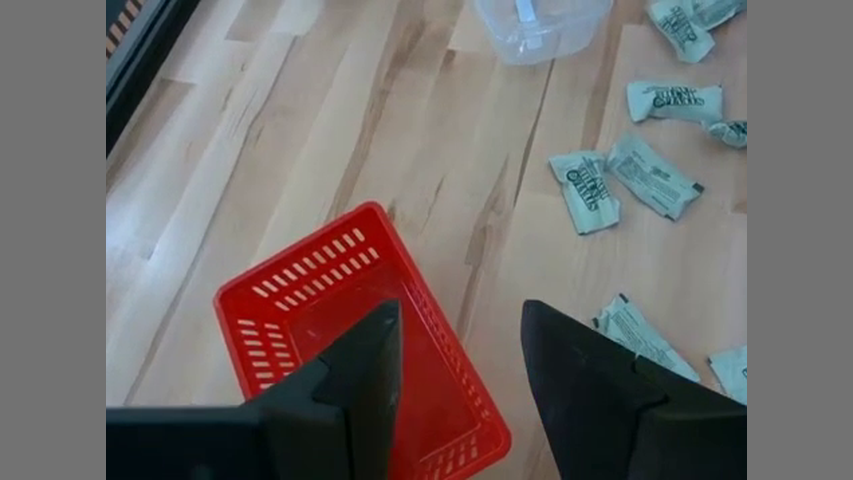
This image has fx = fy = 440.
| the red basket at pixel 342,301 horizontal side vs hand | Left |
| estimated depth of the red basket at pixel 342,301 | 294 millimeters |
